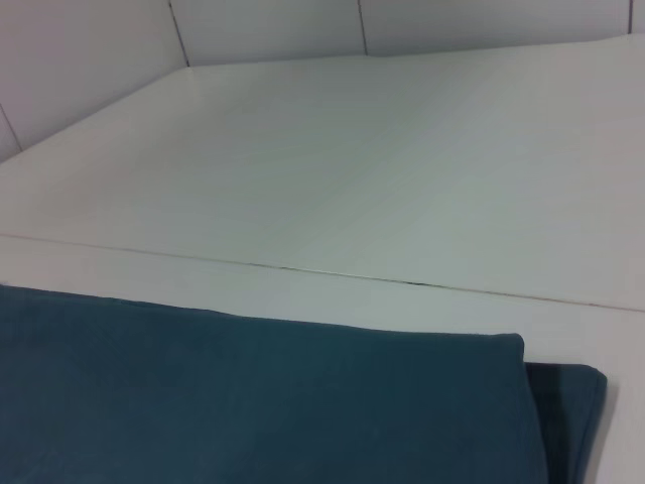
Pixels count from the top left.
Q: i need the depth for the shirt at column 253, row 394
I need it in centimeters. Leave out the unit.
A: 37.5
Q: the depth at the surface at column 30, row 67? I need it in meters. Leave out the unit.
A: 0.944
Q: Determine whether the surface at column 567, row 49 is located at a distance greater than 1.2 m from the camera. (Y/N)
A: N
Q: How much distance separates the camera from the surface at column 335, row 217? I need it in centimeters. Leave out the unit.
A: 56.4
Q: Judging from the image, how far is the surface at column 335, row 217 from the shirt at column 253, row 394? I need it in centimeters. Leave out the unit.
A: 22.8
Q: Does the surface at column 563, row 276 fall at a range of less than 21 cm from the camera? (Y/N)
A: N
